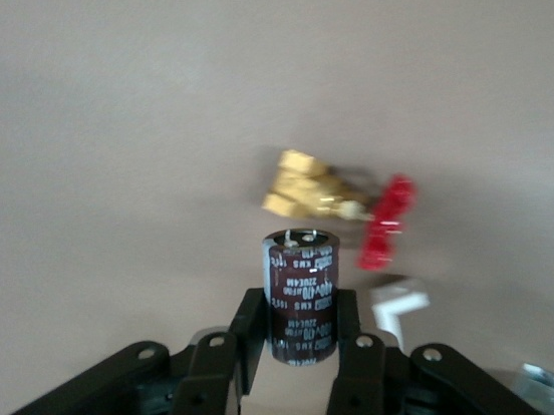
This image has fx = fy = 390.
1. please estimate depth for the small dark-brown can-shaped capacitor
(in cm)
~14.4 cm
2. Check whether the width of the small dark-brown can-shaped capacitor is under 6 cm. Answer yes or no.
yes
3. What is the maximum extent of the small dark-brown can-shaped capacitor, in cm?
~5.2 cm
